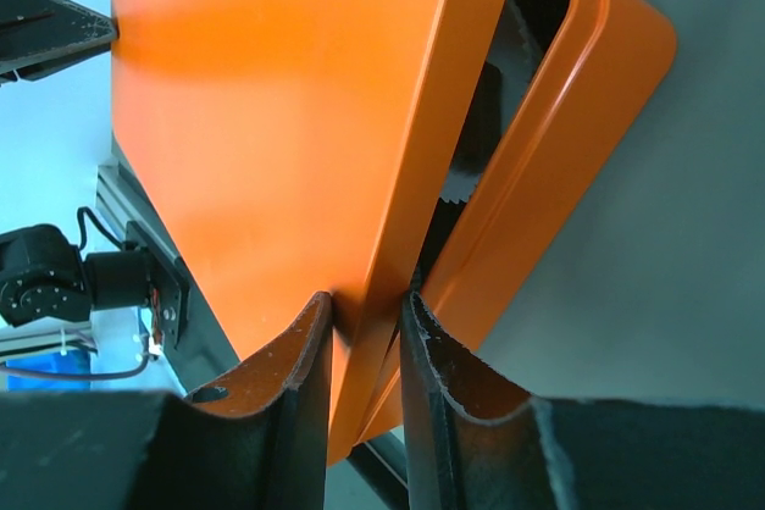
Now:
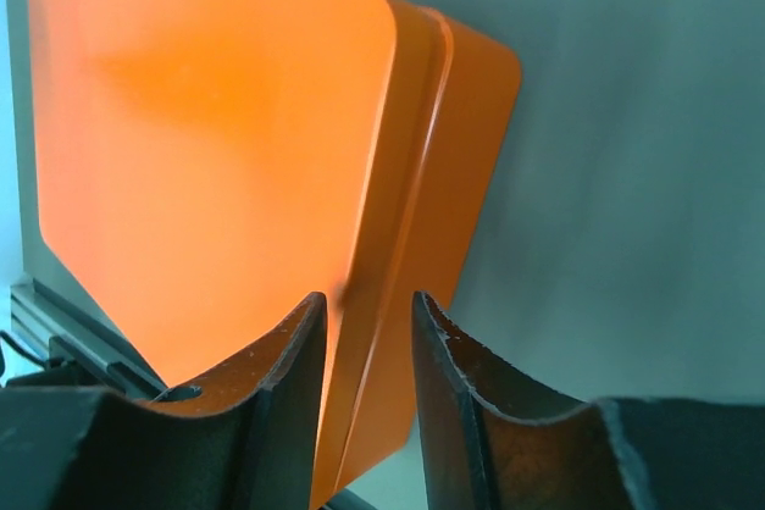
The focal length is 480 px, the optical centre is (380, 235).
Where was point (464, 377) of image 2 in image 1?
on the gripper
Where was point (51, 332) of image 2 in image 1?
[129, 216]
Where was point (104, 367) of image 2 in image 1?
[172, 259]
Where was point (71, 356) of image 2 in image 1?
[144, 243]
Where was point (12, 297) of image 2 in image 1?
[99, 176]
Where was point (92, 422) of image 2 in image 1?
on the gripper
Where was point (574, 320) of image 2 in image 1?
[710, 325]
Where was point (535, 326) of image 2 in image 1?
[654, 320]
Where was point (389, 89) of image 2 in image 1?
moved
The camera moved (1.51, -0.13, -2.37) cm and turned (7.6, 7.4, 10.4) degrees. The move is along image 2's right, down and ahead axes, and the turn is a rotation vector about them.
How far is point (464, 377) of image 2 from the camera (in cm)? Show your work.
Match in image 1: it moves with the camera, so can't triangulate
Depth ≈ 8.3 cm
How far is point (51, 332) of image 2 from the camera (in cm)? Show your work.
Match in image 1: (129, 216)
Lens distortion: small
Without the rotation = (129, 216) rotated by (-7.6, -7.4, -10.4) degrees = (48, 337)
Parallax in y = 337 - 332 = 5 px, too small to triangulate
Depth ≈ 58.9 cm
